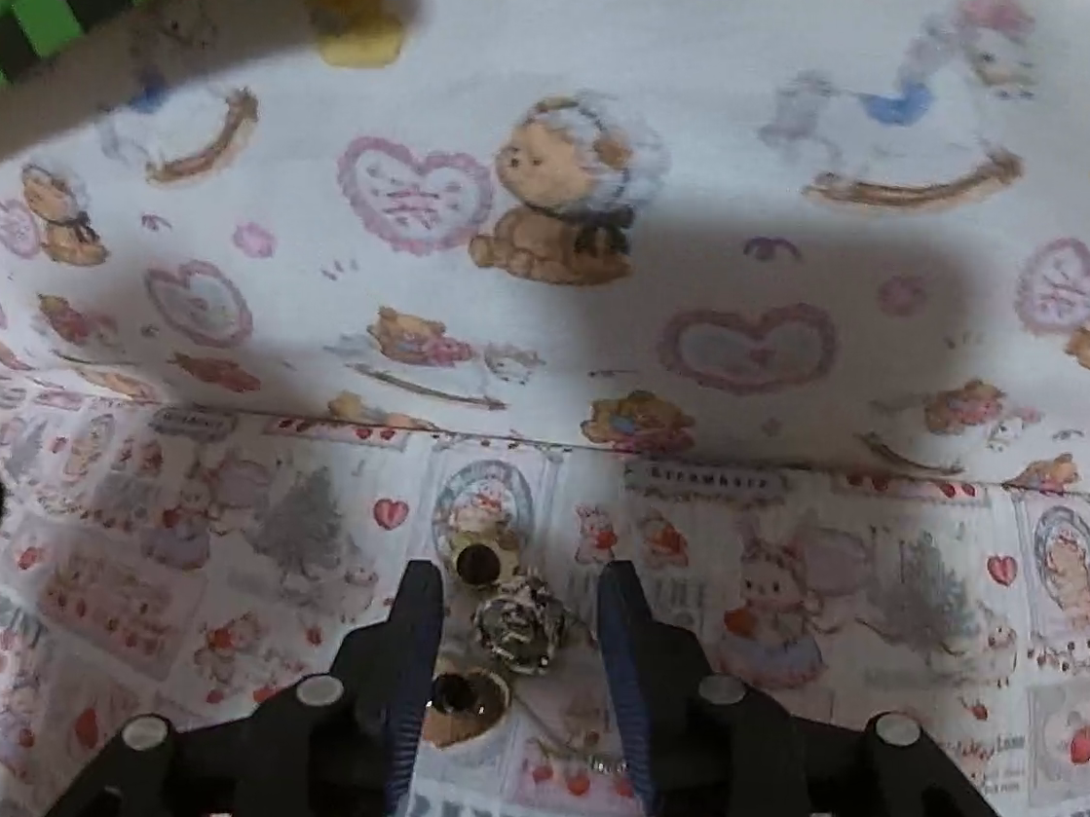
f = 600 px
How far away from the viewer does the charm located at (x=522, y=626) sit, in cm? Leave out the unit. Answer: 13.8
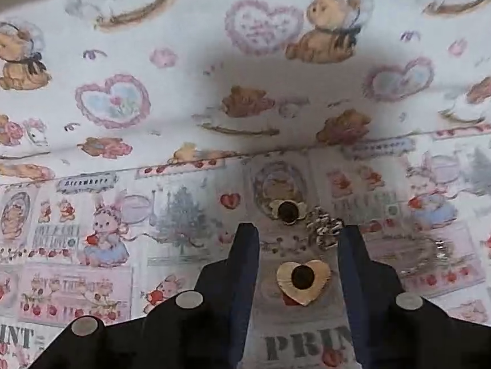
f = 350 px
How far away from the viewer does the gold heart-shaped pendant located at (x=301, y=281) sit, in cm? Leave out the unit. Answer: 15.3
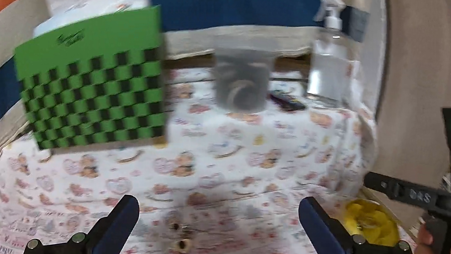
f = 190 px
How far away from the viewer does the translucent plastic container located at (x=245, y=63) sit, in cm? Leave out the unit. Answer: 22.3
